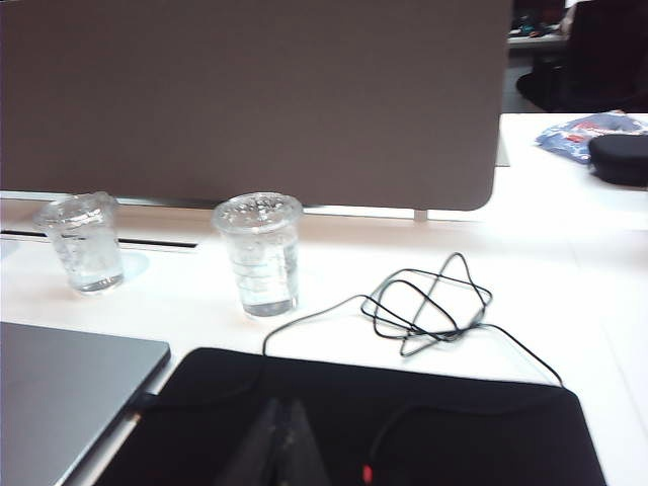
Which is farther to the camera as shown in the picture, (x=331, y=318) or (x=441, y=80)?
(x=441, y=80)

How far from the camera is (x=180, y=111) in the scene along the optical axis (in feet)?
2.353

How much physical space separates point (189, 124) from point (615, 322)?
630 mm

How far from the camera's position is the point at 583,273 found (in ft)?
1.840

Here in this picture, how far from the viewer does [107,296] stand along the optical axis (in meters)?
0.583

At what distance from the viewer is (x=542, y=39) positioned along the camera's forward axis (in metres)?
3.392

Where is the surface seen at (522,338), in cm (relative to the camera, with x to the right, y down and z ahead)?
(19.4, 9.7, 46.3)

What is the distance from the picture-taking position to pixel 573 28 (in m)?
2.824

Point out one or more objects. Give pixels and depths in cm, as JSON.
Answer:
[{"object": "laptop", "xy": [61, 395], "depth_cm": 40.7}, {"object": "coffee cup", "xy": [260, 253], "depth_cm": 46.3}]

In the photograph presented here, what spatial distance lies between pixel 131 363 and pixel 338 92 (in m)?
0.432

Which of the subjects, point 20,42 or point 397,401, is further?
point 20,42

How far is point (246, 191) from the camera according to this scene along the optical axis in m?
0.763

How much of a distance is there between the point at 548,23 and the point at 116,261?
154.40 inches

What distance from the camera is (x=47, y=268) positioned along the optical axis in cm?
65.7

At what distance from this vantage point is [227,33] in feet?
2.098

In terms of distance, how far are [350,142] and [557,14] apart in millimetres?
3738

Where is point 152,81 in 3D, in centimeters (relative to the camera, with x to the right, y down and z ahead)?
(-27.0, -24.3, 70.3)

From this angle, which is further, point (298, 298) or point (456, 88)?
point (456, 88)
